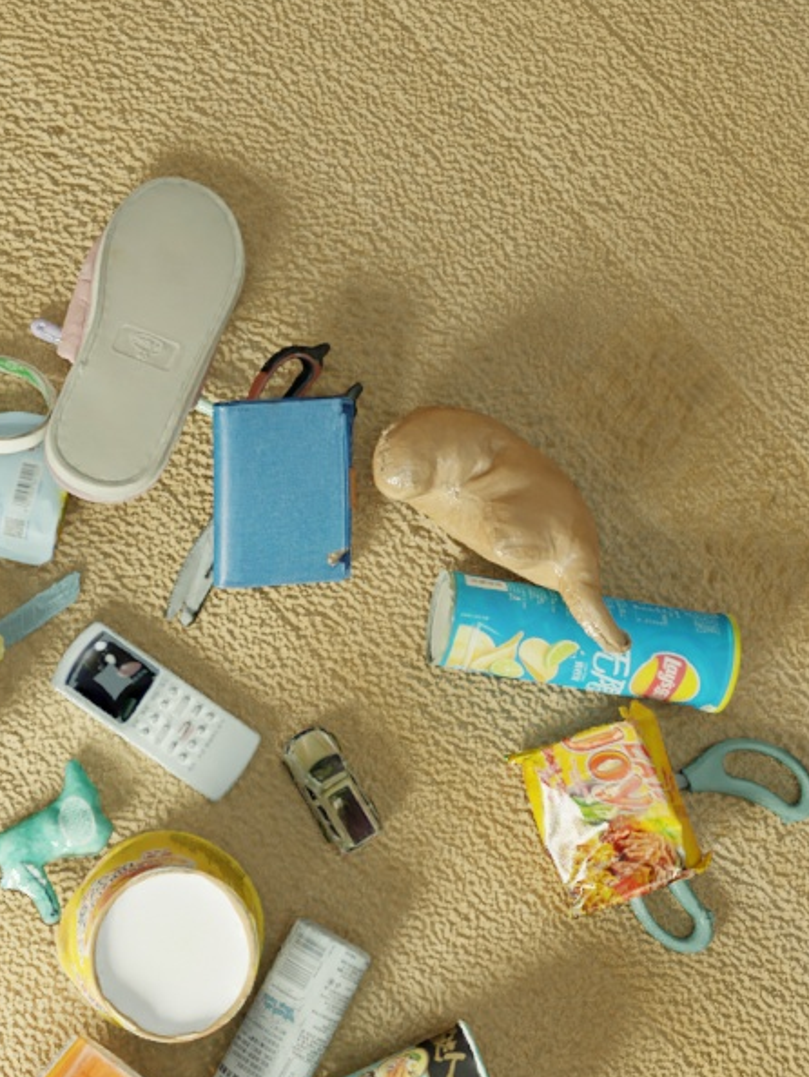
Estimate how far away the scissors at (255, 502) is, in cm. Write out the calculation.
Edge pixels: (328, 345), (167, 619)
Actual size across the view ≈ 22.7 cm
Size in the image = √((328 - 167)² + (619 - 345)²) = 318 px
Focal length ≈ 1660 px
Depth = focal length · actual size / size in the image = 1660 · 22.7 / 318 = 118.5 cm
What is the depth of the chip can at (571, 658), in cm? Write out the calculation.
Edge pixels: (430, 617), (739, 666)
Actual size across the view ≈ 22.2 cm
Size in the image = √((739 - 430)² + (666 - 617)²) = 313 px
Depth = focal length · actual size / size in the image = 1660 · 22.2 / 313 = 117.7 cm
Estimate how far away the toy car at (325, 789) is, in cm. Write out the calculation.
Edge pixels: (297, 734), (363, 844)
Actual size across the view ≈ 9.0 cm
Size in the image = √((363 - 297)² + (844 - 734)²) = 128 px
Depth = focal length · actual size / size in the image = 1660 · 9.0 / 128 = 116.7 cm
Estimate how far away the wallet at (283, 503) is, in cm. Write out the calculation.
Edge pixels: (283, 397), (283, 586)
Actual size across the view ≈ 13.2 cm
Size in the image = 586 - 397 = 189 px
Depth = focal length · actual size / size in the image = 1660 · 13.2 / 189 = 115.9 cm
